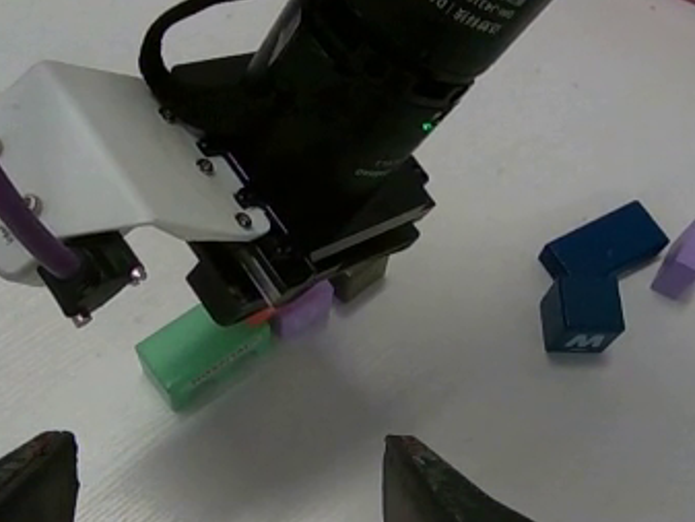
> If the aim is to nudge the blue cube at column 584, row 306 so it ends up further from the green bar, should the gripper contact the blue cube at column 584, row 306 on its right or left side from the camera's perspective?
Left
> If a spotlight sweeping sideways lit the small purple block at column 689, row 254 first and then the green bar, which way was it moving, left or right?
Left
> In standard image coordinates, where y grows downward, which of the green bar or the small purple block at column 689, row 254 has the larger y value?
The green bar
> Plotting raw top-origin pixel (x, y) centers on a standard y-up chart, which point sits nearer the chart's bottom, the small purple block at column 689, row 254 or the green bar?
The small purple block
> If the image were mirrored left-to-right, which side would the blue cube at column 584, row 306 be on relative to the small purple block at column 689, row 254, left or right?
Right
